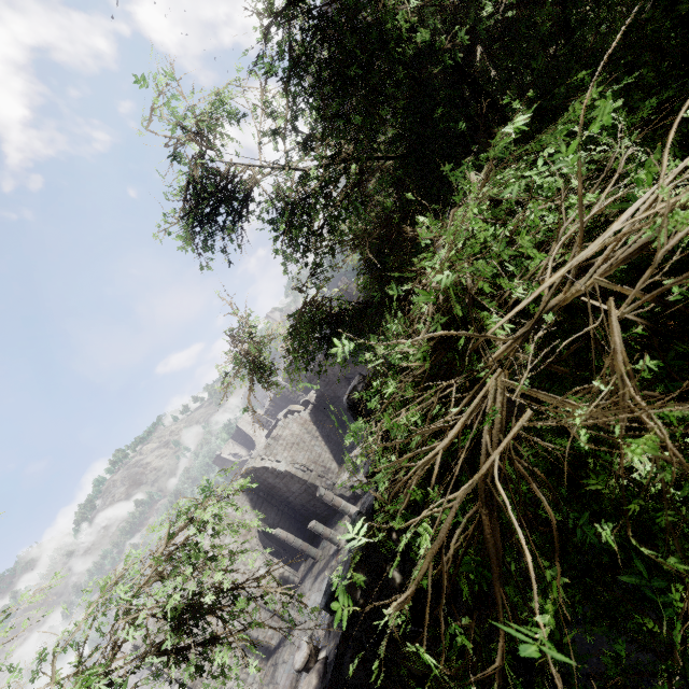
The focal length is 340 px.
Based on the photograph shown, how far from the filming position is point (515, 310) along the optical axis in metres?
1.17

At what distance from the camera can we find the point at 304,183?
4078mm

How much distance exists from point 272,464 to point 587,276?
78.5 ft

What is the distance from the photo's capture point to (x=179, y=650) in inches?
132

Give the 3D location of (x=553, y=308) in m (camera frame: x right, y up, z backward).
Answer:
(0.70, 0.12, -1.14)

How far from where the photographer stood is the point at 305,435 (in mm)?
30453

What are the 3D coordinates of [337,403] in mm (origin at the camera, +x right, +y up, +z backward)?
(-646, -5418, -31812)

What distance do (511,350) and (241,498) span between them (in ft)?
89.7

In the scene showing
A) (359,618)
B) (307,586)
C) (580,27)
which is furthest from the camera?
(307,586)

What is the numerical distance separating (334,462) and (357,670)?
25.4 m

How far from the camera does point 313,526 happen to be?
1950 cm

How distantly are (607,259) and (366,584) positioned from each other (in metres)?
6.85

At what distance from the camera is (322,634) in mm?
16469

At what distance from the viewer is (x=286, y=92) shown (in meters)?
3.47

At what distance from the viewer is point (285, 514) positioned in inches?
1004

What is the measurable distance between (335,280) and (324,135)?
66207mm

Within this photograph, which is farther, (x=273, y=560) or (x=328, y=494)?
(x=273, y=560)

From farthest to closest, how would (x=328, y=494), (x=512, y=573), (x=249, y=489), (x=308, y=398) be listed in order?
(x=308, y=398)
(x=249, y=489)
(x=328, y=494)
(x=512, y=573)

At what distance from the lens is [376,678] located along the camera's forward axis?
17.5ft

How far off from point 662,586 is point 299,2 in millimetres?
4622

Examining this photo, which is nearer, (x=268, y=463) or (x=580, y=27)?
(x=580, y=27)

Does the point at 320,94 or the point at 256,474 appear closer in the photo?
the point at 320,94

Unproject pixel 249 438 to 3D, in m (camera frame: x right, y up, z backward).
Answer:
(-14.36, -14.20, -51.94)
